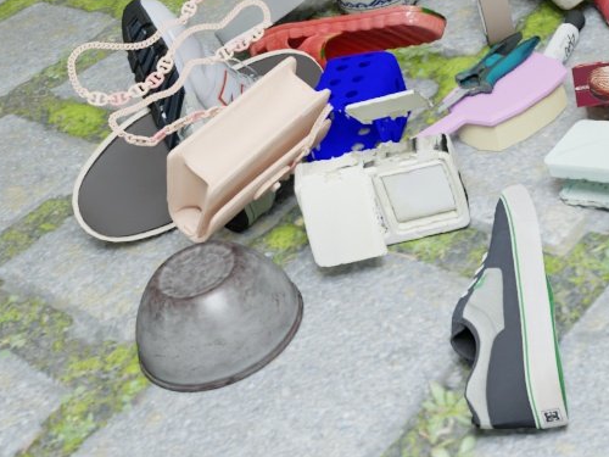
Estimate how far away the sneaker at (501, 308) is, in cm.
86.0
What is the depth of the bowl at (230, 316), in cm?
94.0
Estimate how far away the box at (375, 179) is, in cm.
94.8
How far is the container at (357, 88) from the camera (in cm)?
113.1
